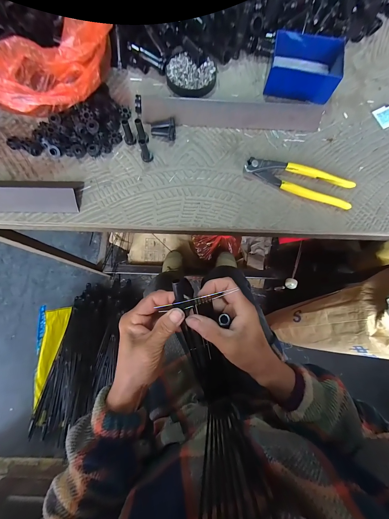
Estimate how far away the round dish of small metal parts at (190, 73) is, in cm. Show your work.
Edges: (165, 74), (217, 74)
Actual size across the view ≈ 8.6 cm
Size in the image = 217 - 165 = 52 px
Focal length ≈ 220 px
Distance from the camera = focal length * actual size / size in the image = 220 * 8.6 / 52 = 36.4 cm
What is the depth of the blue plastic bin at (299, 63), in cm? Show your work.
Edges: (271, 62), (343, 73)
Actual size across the view ≈ 11.8 cm
Size in the image = sqrt((343 - 271)^2 + (73 - 62)^2) = 73 px
Distance from the camera = focal length * actual size / size in the image = 220 * 11.8 / 73 = 35.6 cm
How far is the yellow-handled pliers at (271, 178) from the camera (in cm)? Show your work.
Edges: (248, 159), (352, 189)
Actual size across the view ≈ 16.4 cm
Size in the image = sqrt((352 - 248)^2 + (189 - 159)^2) = 108 px
Distance from the camera = focal length * actual size / size in the image = 220 * 16.4 / 108 = 33.4 cm
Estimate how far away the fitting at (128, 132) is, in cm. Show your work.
Edges: (121, 119), (133, 145)
Actual size across the view ≈ 4.2 cm
Size in the image = sqrt((133 - 121)^2 + (145 - 119)^2) = 29 px
Distance from the camera = focal length * actual size / size in the image = 220 * 4.2 / 29 = 31.9 cm
